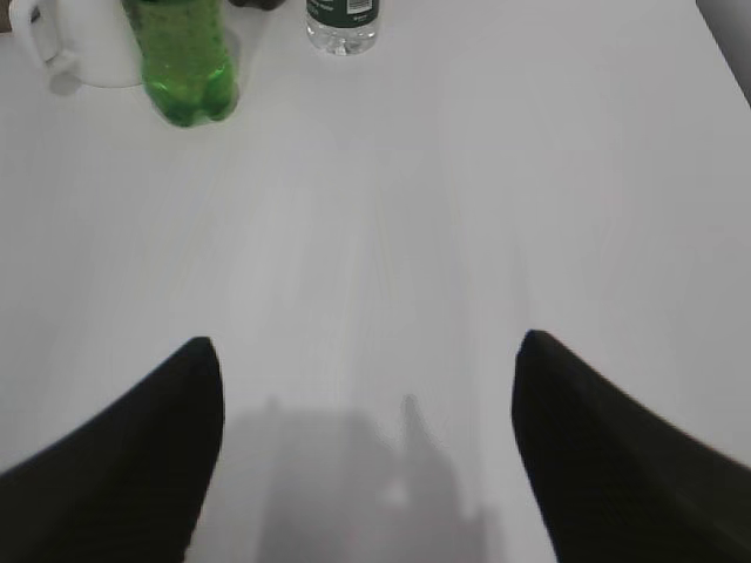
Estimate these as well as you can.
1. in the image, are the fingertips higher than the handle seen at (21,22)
no
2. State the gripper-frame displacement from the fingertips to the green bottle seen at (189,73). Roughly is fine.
left: 11cm, up: 3cm and forward: 28cm
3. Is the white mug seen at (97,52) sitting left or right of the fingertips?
left
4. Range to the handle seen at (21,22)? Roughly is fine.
approximately 32cm
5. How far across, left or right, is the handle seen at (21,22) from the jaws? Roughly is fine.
left: 19cm
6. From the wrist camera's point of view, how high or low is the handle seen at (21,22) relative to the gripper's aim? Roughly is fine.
up: 6cm
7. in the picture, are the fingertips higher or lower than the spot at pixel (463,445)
higher
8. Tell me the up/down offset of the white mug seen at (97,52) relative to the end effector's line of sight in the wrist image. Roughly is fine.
up: 4cm
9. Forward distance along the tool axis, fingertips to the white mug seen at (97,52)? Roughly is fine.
approximately 31cm
